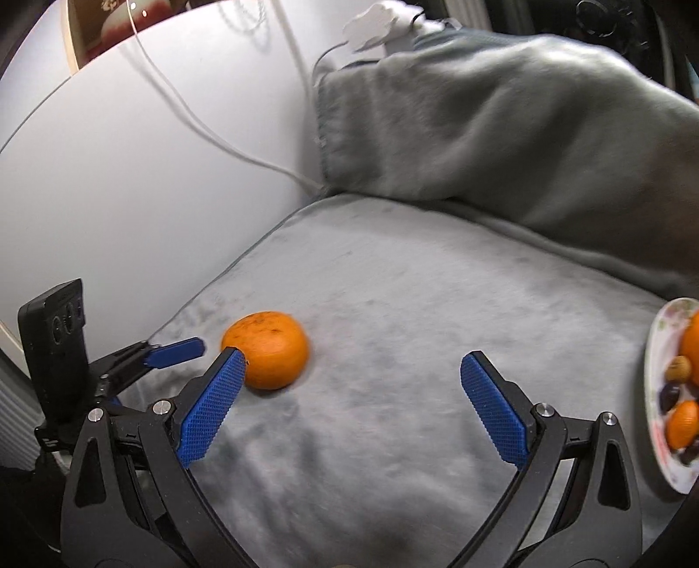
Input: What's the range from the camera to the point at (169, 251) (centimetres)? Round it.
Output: 30 centimetres
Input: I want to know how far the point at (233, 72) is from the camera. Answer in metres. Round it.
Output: 0.27 metres
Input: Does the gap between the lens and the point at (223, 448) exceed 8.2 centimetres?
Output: Yes
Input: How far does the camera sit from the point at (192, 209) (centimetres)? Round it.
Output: 31 centimetres
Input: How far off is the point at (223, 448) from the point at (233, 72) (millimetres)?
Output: 439 millimetres
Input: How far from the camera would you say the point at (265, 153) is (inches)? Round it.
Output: 14 inches
